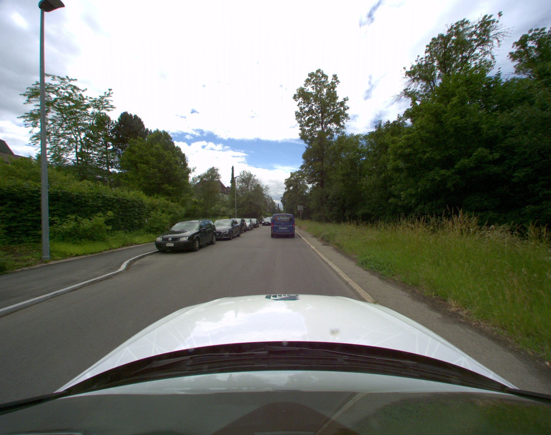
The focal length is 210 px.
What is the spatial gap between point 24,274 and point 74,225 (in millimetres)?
3314

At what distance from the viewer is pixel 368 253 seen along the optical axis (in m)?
6.79

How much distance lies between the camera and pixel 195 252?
30.0 feet

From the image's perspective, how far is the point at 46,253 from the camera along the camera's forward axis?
6.53 metres

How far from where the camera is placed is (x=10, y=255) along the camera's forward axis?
5.69 metres

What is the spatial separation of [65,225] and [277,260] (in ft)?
26.7

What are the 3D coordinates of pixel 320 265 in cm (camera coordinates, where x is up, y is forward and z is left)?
(-154, 653, -130)

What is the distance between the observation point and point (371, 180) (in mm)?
20217

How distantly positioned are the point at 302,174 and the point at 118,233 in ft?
74.2

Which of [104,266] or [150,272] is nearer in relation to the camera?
[150,272]

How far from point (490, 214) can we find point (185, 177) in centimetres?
3125

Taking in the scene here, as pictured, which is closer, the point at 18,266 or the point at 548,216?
the point at 18,266

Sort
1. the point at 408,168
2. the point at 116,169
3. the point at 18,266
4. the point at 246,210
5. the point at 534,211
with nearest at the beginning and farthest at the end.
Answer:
the point at 18,266, the point at 534,211, the point at 408,168, the point at 116,169, the point at 246,210

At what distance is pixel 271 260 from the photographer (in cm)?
732

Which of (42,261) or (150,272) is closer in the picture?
(150,272)

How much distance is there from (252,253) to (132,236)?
22.8 feet

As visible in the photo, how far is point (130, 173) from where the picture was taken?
23.7 meters

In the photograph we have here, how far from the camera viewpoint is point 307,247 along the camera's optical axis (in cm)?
1069

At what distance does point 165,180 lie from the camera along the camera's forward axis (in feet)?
76.6

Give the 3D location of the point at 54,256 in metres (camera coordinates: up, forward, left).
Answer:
(-1.33, 6.93, 7.56)

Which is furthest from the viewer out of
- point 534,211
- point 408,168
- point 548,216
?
point 408,168

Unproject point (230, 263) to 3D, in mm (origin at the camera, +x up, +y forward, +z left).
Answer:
(-1550, 6889, 1630)

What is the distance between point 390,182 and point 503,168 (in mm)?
9465
